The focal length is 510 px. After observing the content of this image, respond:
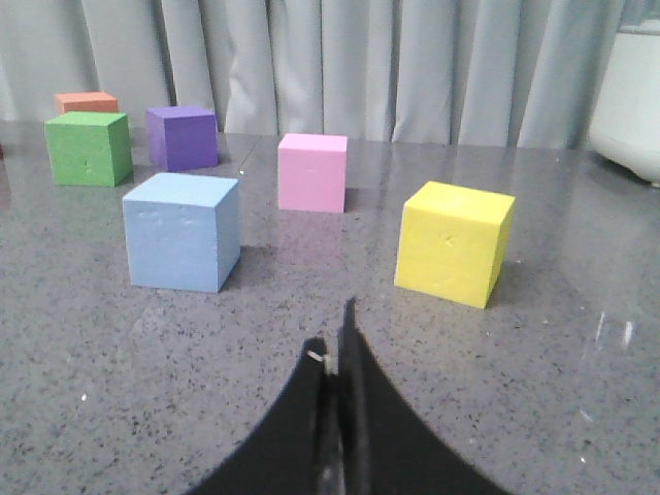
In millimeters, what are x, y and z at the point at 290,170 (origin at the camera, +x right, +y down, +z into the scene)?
(-34, -60, 465)

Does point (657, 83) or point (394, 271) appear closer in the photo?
point (394, 271)

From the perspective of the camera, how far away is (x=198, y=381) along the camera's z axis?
0.835 feet

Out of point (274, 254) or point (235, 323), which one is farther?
point (274, 254)

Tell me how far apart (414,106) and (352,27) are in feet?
0.463

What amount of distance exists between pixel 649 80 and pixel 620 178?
0.391 feet

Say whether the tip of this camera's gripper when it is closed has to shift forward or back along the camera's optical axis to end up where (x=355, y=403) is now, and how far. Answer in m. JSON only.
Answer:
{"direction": "back", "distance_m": 0.032}

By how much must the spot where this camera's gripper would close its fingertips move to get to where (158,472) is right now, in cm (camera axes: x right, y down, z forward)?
(-7.0, 6.2, 8.7)

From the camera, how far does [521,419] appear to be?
0.787ft

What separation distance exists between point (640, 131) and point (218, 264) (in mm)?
510

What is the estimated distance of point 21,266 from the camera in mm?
355

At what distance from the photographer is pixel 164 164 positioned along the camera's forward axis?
0.574 m

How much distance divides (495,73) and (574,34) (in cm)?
11.2

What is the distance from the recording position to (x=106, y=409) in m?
0.234

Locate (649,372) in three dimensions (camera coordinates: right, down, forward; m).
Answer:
(0.174, 0.074, 0.276)

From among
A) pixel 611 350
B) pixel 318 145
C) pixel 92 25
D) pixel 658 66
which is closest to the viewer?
pixel 611 350

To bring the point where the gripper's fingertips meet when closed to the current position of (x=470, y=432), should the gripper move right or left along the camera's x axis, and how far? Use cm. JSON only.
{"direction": "right", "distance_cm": 6.2}

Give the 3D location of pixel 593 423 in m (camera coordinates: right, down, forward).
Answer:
(0.125, 0.088, 0.240)

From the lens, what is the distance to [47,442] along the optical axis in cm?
21.5

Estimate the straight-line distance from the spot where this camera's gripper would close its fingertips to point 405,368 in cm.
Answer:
16.3

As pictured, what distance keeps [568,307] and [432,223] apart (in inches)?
4.23

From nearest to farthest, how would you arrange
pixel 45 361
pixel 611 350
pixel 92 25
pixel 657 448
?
1. pixel 657 448
2. pixel 45 361
3. pixel 611 350
4. pixel 92 25

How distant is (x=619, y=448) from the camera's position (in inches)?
8.91

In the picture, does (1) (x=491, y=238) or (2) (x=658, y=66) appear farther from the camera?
(2) (x=658, y=66)

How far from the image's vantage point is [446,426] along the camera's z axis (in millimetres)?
234

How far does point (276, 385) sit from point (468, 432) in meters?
0.093

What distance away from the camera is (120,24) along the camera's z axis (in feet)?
2.294
